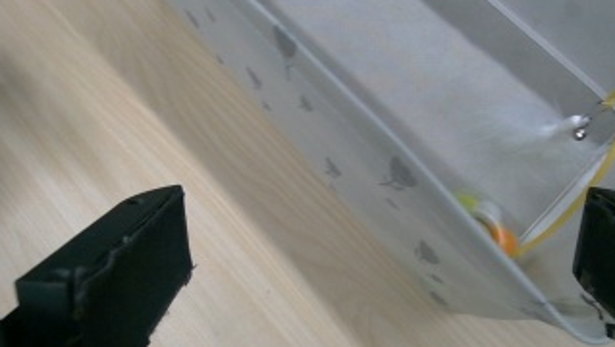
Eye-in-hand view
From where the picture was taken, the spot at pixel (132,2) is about 47.3 cm away.
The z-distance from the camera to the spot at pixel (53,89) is 45.0 cm.
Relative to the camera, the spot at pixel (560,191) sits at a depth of 37.9 cm.
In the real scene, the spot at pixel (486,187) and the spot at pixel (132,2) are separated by 42.2 cm, point to point.
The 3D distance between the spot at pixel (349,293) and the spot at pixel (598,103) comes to 31.3 cm.
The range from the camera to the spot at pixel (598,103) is 39.8 cm.
